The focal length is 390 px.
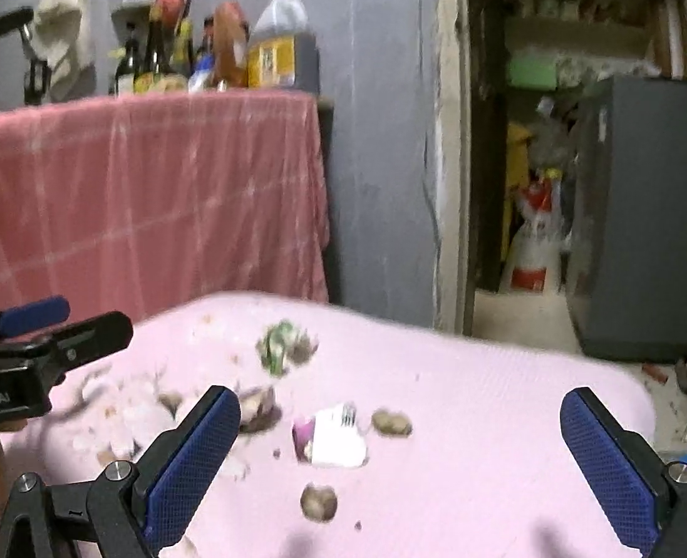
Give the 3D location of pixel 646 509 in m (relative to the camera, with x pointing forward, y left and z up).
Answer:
(0.048, -0.058, -0.047)

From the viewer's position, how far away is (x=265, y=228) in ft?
1.90

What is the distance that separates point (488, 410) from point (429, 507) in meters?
0.09

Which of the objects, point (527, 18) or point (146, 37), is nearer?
point (146, 37)

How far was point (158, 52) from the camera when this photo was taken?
64.2 centimetres

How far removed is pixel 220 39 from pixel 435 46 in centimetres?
39.6

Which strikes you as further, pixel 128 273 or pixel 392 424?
pixel 128 273

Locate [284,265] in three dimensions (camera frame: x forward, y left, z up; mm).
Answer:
(630, 98, 21)

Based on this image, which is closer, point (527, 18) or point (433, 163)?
point (433, 163)

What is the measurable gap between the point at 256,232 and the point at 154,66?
1.505 ft

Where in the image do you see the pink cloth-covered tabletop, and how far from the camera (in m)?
[462, 550], 0.134 m

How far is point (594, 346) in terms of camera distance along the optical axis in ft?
3.19

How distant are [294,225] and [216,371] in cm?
38.1

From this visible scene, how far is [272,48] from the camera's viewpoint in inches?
24.60

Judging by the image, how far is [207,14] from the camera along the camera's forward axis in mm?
749

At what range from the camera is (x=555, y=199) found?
137.1cm

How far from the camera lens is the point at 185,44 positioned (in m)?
0.72

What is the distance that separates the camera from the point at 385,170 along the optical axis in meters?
0.70
